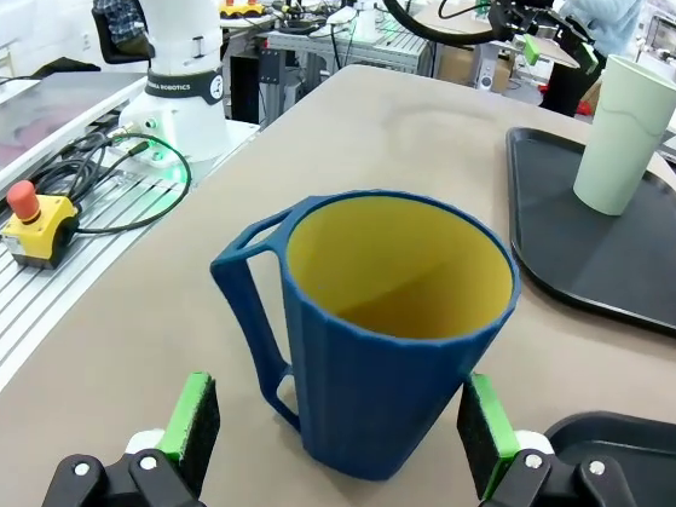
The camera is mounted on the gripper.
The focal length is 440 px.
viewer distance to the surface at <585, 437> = 20.7 centimetres.
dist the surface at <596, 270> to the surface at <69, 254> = 59.3 centimetres.
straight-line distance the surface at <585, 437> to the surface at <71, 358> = 30.8 centimetres.
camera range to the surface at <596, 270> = 33.2 centimetres.
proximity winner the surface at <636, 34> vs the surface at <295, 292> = The surface at <295, 292>.
